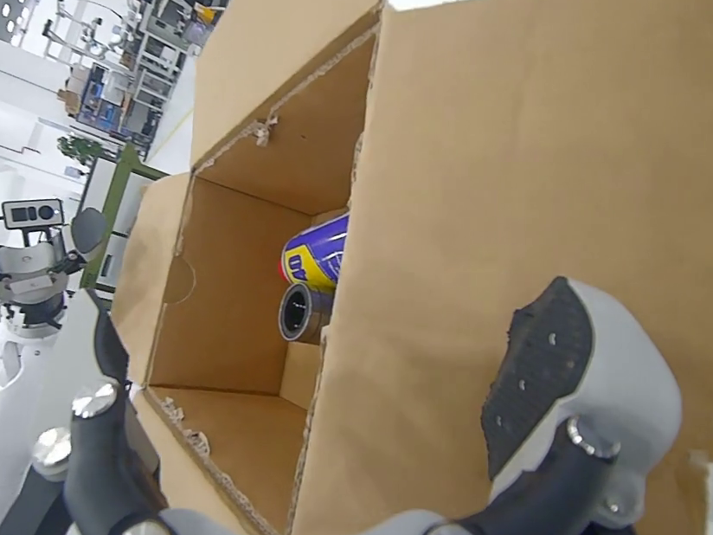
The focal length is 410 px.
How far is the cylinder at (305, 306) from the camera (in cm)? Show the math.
Actual size ≈ 4.4 cm
Endpoints: (298, 341), (310, 288)
Size in the image = √((310 − 298)² + (341 − 288)²) = 54 px
Distance = focal length × actual size ÷ size in the image = 410 × 4.4 ÷ 54 = 33.4 cm
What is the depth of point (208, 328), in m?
0.44
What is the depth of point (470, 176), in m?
0.15
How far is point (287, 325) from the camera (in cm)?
35.5
